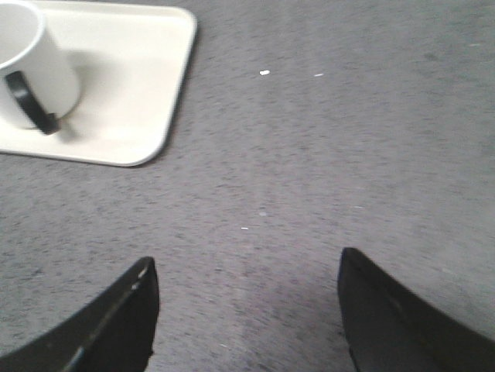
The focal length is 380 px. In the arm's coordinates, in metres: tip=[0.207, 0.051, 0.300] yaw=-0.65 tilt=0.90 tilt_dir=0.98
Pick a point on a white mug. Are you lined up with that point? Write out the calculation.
White mug: pixel (40, 89)
Spot straight below the gripper: (276, 355)
Gap right in the image ≈ -0.199 m
Gap up in the image ≈ 0.218 m
Image right, in the arm's axes = (cos(yaw), sin(yaw)) = (cos(-0.65), sin(-0.65)) = (0.796, -0.605)
Image up, in the arm's axes = (-sin(yaw), cos(yaw)) = (0.605, 0.796)
Move = gap right × image right + gap up × image up = -0.199 × (0.796, -0.605) + 0.218 × (0.605, 0.796) = (-0.027, 0.294) m
Goal = tip + move = (0.207, 0.051) + (-0.027, 0.294) = (0.180, 0.345) m
Length of the move = √((-0.027)² + 0.294²) = 0.295 m
Lined up (within 0.02 m)? 0.295 ≥ 0.02, so no
